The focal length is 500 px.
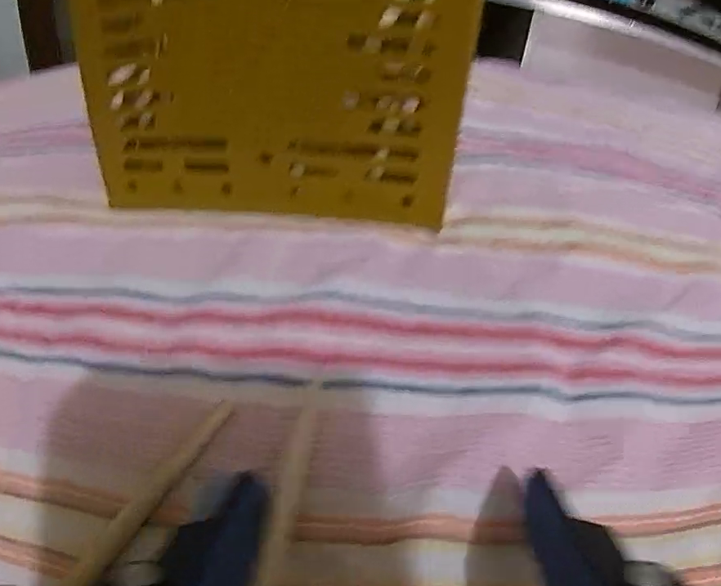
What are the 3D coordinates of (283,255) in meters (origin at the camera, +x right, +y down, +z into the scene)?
(-0.028, -0.014, 0.184)

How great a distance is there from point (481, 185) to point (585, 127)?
12.0 cm

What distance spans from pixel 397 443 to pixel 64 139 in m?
0.260

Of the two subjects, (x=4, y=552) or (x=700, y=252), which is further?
(x=700, y=252)

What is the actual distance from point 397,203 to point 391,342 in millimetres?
67

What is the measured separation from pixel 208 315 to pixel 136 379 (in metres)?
0.032

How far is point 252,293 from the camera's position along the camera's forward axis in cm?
16.9

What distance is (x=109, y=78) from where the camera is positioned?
169 millimetres

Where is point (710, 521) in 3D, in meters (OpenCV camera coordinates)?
(0.105, 0.066, 0.112)

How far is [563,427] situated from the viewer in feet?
0.448

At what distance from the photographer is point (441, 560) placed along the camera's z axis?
109mm

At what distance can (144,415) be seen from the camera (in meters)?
0.133

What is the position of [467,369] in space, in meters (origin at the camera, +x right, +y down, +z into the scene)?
(0.033, 0.023, 0.151)

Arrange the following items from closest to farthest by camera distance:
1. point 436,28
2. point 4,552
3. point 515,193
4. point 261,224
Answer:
point 4,552 < point 436,28 < point 261,224 < point 515,193

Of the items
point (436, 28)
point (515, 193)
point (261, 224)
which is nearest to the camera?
point (436, 28)

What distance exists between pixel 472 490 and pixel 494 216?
12.7cm

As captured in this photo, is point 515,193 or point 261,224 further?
point 515,193

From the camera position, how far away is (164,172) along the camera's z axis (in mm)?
197

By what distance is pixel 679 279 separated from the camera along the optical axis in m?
0.190

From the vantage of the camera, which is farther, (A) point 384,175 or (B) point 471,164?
(B) point 471,164

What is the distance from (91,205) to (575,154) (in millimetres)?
254

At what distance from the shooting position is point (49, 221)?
0.650ft

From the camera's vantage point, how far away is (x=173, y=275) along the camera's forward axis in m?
0.175
